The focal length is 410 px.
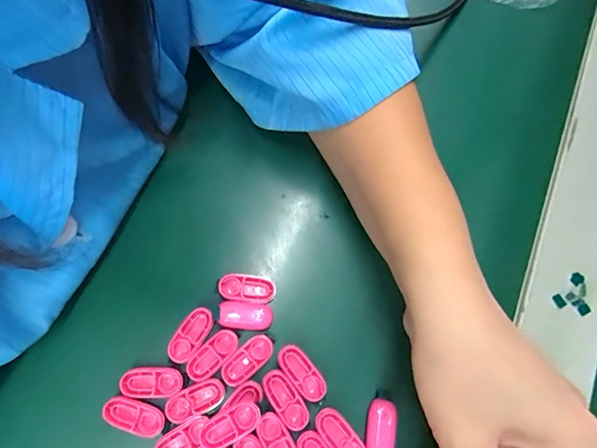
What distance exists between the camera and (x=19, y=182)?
16.7 cm

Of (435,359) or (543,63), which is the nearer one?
(435,359)

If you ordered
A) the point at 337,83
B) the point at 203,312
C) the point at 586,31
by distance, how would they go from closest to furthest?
1. the point at 337,83
2. the point at 203,312
3. the point at 586,31

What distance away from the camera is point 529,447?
0.584ft

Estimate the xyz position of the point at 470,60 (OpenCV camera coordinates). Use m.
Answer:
(0.155, -0.148, 0.387)

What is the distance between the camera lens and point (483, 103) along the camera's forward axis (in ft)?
1.32

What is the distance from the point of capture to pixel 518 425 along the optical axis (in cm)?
17.4

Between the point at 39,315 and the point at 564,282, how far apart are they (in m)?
0.32

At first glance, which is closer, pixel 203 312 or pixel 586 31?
pixel 203 312

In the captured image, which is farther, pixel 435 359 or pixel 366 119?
pixel 366 119

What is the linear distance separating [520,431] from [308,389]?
10.4 centimetres

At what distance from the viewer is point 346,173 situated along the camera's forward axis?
0.24 m

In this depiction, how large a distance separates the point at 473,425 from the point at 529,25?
29.8 cm

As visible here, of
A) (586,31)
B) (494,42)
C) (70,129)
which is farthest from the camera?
(494,42)

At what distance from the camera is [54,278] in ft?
0.72

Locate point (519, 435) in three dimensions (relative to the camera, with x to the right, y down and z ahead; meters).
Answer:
(0.090, 0.087, 0.177)

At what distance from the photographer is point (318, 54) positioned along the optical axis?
0.682 feet

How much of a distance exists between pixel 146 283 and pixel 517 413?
262 millimetres

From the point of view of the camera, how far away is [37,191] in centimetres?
17.5

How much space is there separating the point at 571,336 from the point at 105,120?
0.31 metres

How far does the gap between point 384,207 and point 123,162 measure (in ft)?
0.50

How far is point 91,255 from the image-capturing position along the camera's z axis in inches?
9.21

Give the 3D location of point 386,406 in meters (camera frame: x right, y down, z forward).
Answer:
(0.048, 0.102, 0.233)
